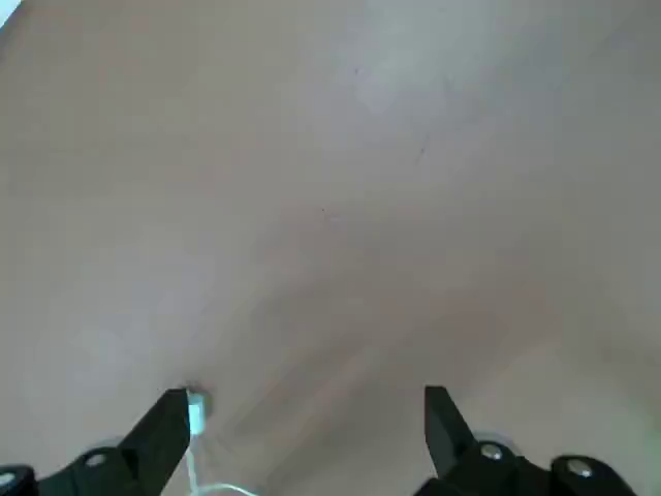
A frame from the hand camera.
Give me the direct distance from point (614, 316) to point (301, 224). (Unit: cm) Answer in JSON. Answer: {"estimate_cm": 39.4}
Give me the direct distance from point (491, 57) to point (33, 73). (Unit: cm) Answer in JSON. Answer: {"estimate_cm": 50.6}
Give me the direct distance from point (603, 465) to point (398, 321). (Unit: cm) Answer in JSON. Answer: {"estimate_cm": 40.3}
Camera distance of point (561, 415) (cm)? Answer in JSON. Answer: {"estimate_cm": 51.2}
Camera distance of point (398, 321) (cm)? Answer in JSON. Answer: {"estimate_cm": 49.3}
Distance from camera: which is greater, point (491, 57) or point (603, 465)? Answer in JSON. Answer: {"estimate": "point (491, 57)"}
